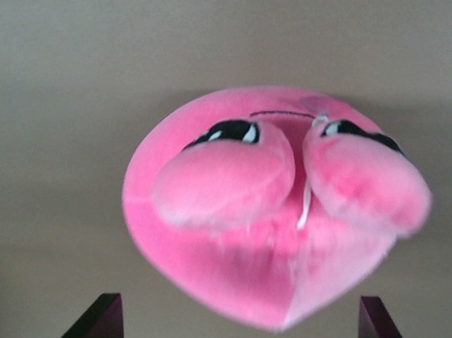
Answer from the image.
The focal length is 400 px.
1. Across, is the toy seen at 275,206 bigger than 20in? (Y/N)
N
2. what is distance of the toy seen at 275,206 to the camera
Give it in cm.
15.9cm
